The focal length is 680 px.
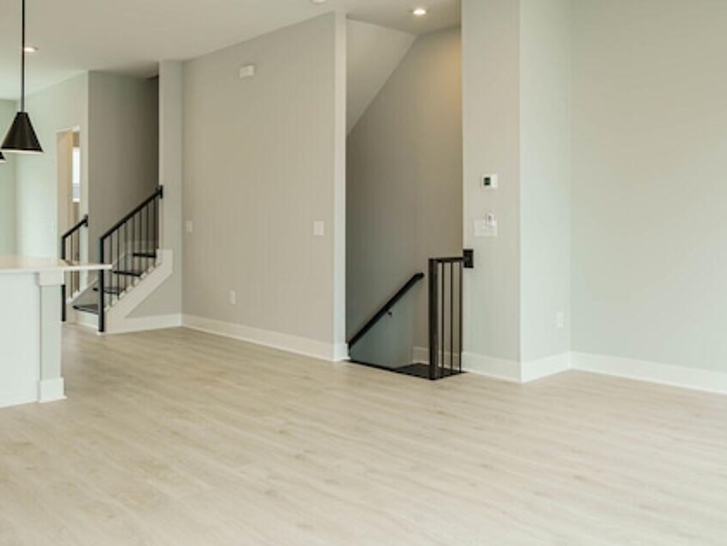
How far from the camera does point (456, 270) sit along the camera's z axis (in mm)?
6086

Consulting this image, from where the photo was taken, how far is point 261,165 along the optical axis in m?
6.69

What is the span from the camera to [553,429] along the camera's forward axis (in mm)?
3957

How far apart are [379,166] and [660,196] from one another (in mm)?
3111

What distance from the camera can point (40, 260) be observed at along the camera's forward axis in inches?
210

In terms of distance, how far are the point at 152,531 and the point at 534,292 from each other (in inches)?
129

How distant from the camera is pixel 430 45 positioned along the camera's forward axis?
21.5ft

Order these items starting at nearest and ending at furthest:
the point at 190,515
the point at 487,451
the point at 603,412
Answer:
the point at 190,515, the point at 487,451, the point at 603,412

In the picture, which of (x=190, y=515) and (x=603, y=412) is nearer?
(x=190, y=515)

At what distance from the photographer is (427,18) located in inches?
235

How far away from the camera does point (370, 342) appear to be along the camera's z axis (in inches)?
296

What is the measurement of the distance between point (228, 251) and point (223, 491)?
4.28 m

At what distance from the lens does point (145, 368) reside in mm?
5722

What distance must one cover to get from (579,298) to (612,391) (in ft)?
2.98

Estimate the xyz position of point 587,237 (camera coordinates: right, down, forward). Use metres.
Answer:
(1.79, -0.28, 5.37)

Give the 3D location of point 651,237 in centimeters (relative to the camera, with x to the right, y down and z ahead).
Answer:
(213, -26, 498)

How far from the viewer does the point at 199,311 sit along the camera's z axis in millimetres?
7651

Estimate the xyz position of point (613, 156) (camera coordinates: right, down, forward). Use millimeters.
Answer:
(1936, -901, 5160)

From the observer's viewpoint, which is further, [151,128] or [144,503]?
[151,128]

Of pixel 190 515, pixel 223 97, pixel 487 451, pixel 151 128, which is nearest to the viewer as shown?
pixel 190 515

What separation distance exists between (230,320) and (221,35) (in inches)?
114

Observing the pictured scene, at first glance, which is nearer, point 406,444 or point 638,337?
point 406,444

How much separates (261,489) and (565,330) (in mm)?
3147
